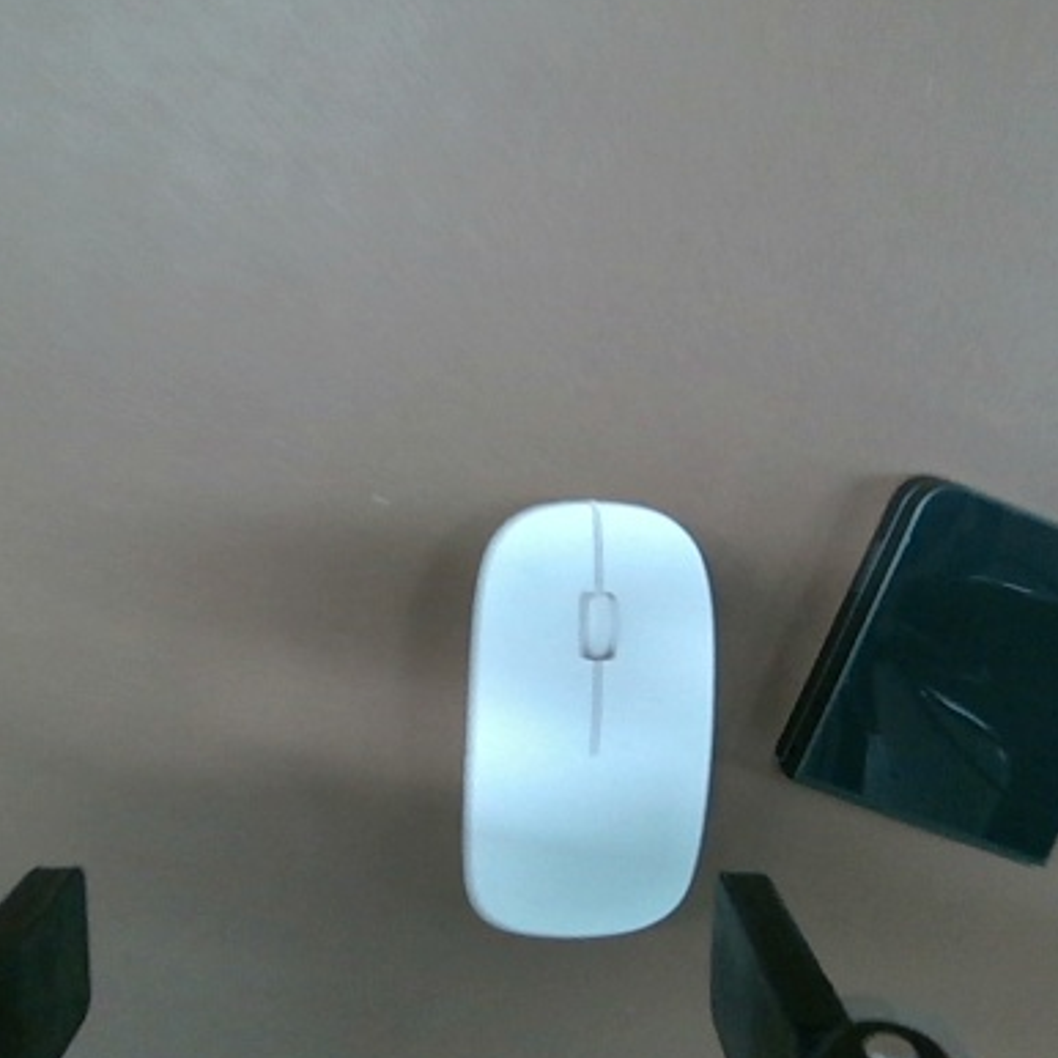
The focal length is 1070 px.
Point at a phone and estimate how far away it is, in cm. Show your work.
Position in the image: (977, 705)
Edge pixels: (904, 823), (1045, 522)
Size in pixels = sqrt((1045 - 904)^2 + (823 - 522)^2) = 332 px
True size: about 8.1 cm
Distance from the camera = focal length * true size / size in pixels = 1070 * 8.1 / 332 = 26.1 cm
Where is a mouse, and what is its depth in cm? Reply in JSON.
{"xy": [585, 716], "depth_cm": 25.1}
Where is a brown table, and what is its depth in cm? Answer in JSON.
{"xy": [130, 237], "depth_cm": 24.6}
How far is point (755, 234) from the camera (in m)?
0.253
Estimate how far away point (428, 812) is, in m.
0.276
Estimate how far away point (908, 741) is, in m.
0.258
